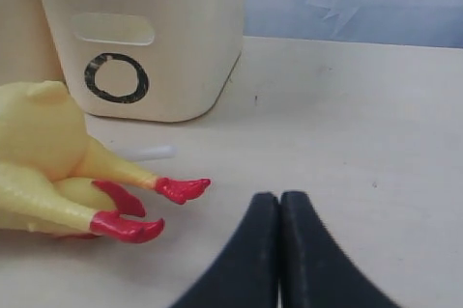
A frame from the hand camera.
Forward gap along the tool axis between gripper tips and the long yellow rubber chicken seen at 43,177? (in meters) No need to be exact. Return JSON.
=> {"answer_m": 0.18}
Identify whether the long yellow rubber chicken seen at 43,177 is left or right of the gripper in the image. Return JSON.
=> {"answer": "left"}
